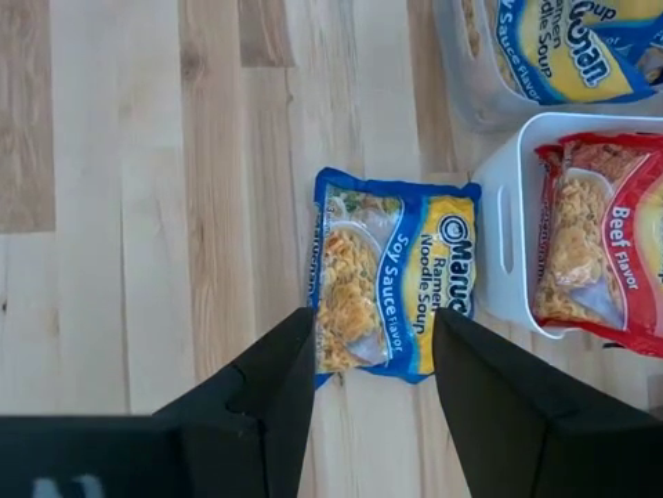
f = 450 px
side shift to align with the white bin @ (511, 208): Right 101 mm.
the red beef packet @ (640, 256) left/right of gripper: Right.
approach-axis distance from fingertips to the white bin: 176 mm.
forward reach from the jaw tips to the blue soy sauce packet @ (391, 289): 180 mm.
the blue soy sauce packet @ (391, 289) left-right relation to gripper: Right.
forward distance from the gripper tips along the approach axis to the red beef packet @ (640, 256): 157 mm.
